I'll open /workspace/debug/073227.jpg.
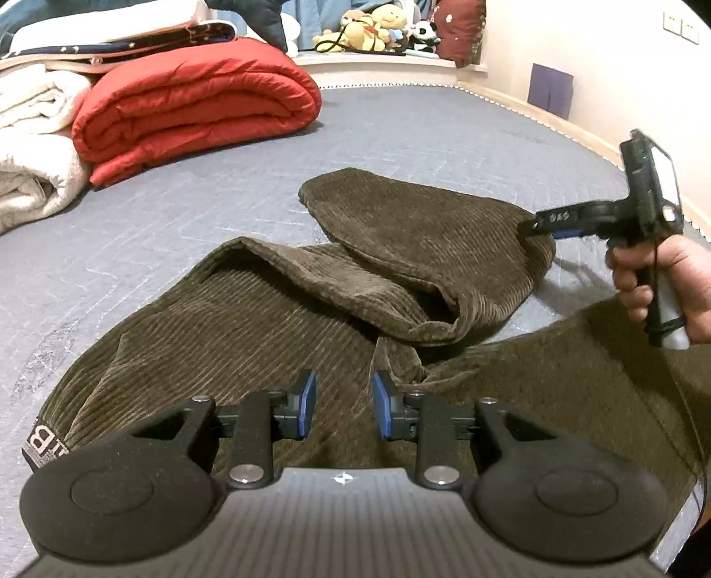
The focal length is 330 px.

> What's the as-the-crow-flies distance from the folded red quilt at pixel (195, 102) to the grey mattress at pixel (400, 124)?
approximately 51.8cm
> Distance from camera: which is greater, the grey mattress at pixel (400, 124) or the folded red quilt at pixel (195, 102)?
the grey mattress
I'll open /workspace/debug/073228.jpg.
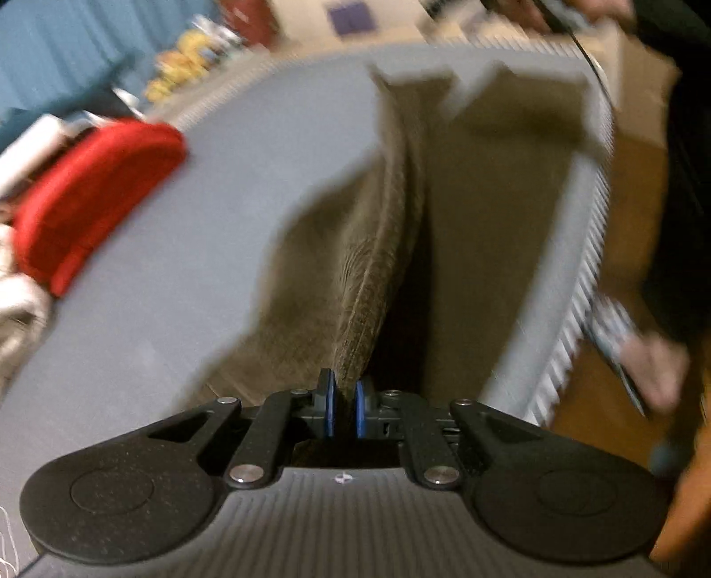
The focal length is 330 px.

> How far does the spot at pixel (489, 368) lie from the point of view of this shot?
approximately 24.4cm
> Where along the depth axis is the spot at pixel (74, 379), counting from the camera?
approximately 42.6cm
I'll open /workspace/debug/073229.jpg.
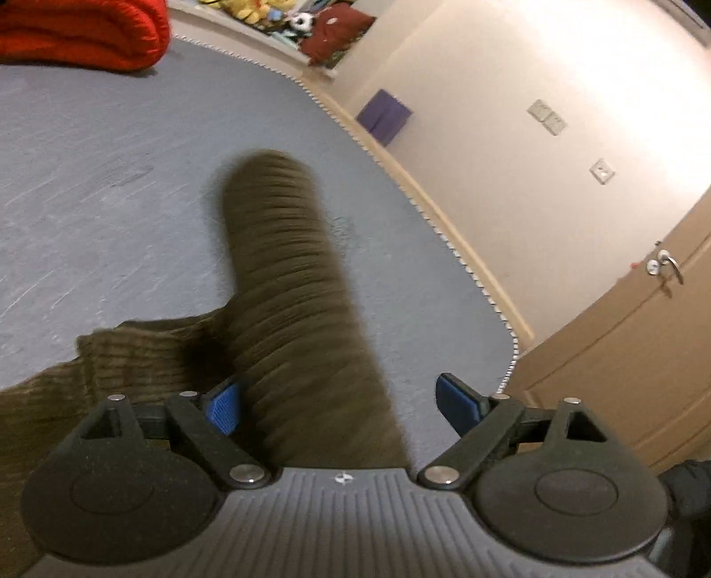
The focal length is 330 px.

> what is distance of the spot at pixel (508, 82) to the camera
approximately 116.3cm
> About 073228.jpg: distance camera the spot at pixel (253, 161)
approximately 66.2cm
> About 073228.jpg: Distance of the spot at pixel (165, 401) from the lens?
approximately 33.5cm
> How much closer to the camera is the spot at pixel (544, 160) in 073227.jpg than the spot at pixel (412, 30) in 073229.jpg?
65.1cm
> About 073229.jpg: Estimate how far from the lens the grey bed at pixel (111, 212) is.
approximately 30.3cm
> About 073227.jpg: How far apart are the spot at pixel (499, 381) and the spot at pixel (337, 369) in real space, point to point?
approximately 13.1cm
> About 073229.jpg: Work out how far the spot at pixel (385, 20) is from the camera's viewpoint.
approximately 121.5cm
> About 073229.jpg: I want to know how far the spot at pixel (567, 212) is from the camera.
approximately 115.0cm
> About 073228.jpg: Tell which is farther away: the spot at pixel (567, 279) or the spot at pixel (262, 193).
the spot at pixel (262, 193)
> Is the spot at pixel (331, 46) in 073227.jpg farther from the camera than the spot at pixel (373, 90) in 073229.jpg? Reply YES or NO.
NO
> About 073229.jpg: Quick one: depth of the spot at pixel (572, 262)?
approximately 117.3cm
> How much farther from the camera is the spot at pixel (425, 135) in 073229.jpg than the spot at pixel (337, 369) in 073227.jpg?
118.4cm
